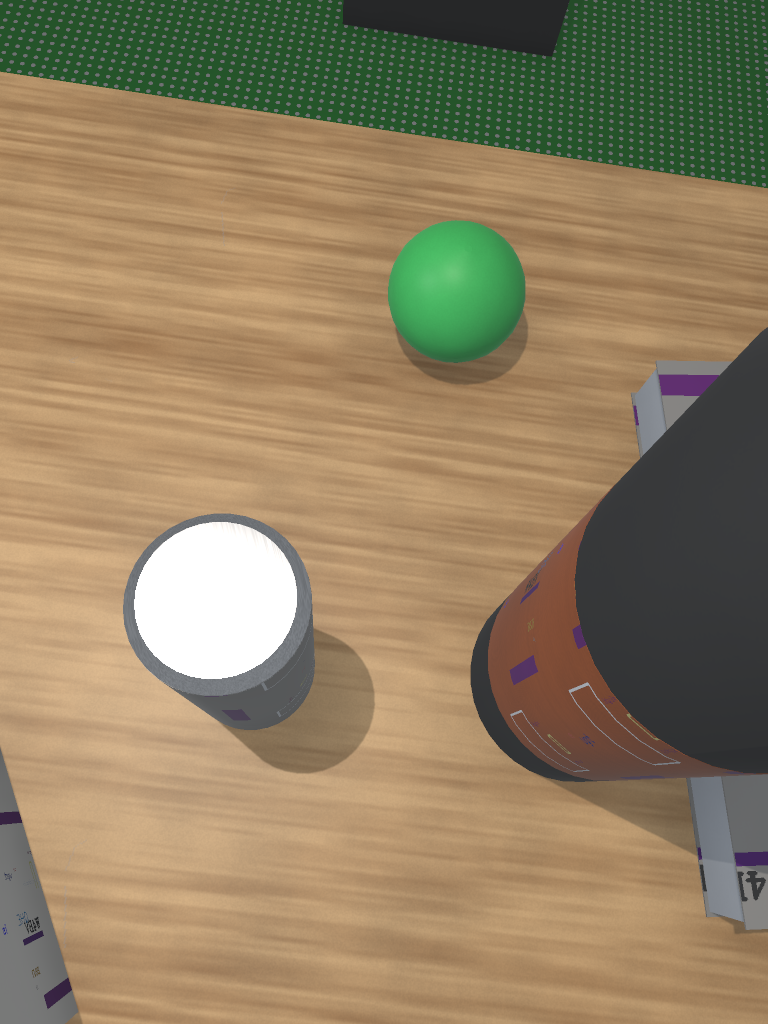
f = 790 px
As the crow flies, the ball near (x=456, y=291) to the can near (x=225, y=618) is 19.7cm.
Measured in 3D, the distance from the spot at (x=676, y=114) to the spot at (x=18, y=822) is 170.5cm.
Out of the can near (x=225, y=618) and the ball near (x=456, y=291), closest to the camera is the can.
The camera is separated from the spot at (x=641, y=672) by 17.9cm.
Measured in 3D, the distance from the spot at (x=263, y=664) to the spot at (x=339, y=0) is 175.1cm.
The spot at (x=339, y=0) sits 159.7cm from the camera.
